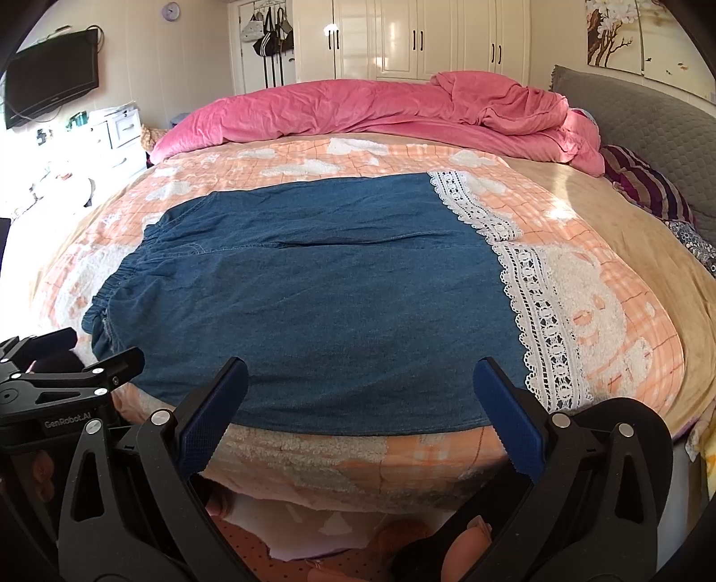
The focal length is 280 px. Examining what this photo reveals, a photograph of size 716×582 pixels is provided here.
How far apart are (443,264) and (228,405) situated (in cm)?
23.3

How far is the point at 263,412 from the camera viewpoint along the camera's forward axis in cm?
17.1

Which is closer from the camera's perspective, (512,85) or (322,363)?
(322,363)

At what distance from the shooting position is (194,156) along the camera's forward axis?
0.709 meters

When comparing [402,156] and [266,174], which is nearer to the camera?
[266,174]

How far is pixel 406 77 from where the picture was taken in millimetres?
2104

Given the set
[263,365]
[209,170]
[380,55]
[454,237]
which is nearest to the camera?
[263,365]

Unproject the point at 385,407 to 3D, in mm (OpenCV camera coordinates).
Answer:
(19, 84, 175)

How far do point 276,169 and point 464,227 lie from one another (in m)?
0.410

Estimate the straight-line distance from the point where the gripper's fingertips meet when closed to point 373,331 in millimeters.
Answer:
84

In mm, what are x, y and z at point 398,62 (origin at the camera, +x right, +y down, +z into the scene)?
(392, -2147, 1995)

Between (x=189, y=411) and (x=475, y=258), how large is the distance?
0.275 m

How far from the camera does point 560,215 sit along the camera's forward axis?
0.388 metres

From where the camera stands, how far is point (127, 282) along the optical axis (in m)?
0.240

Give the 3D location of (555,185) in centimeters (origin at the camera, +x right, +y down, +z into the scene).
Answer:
(50.5, -25.6, 53.6)

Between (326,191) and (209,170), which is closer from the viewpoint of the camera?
(326,191)

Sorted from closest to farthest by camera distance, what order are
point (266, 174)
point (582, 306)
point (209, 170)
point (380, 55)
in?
1. point (582, 306)
2. point (266, 174)
3. point (209, 170)
4. point (380, 55)

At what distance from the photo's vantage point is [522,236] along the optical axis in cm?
33.0

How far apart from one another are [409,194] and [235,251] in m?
0.263

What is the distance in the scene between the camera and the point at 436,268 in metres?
0.261

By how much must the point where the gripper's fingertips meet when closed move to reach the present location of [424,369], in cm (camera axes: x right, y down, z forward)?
(4.7, 2.4, 6.0)

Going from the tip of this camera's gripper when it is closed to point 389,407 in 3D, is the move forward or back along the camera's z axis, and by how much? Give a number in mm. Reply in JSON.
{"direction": "forward", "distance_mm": 46}

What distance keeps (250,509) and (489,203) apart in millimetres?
785

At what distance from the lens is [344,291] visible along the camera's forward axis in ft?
0.801

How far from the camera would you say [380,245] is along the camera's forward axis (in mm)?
293

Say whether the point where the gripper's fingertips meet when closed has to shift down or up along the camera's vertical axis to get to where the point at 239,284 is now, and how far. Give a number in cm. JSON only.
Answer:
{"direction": "up", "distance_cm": 3.7}

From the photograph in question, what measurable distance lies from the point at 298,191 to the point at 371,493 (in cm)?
40.5
